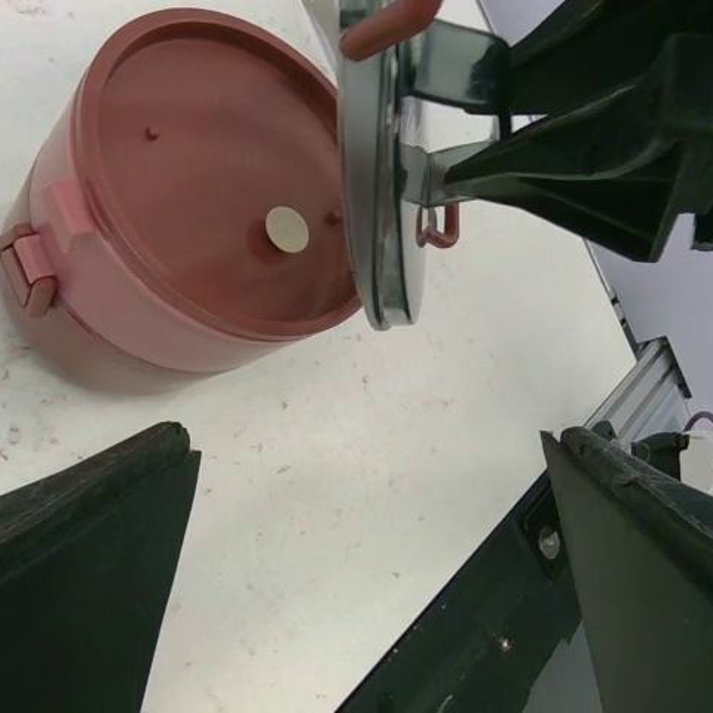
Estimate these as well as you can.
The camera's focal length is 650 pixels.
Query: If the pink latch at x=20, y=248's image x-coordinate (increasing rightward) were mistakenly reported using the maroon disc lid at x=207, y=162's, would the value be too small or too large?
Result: Too large
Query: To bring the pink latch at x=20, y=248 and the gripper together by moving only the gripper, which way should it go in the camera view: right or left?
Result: Left
